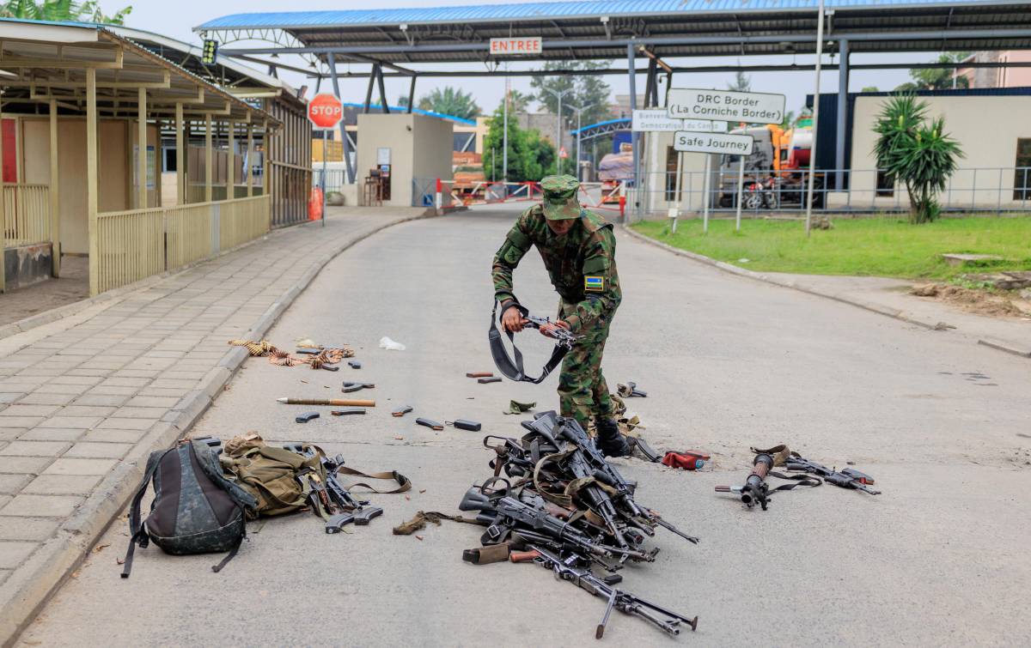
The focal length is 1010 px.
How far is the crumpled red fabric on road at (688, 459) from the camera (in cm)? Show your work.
Edge pixels: (662, 456), (705, 462)
Actual size ≈ 27.6 cm
Size in the image = √((705 − 662)² + (462 − 456)²) = 43 px
Distance = focal length × actual size ÷ size in the image = 1010 × 27.6 ÷ 43 = 648.3 cm
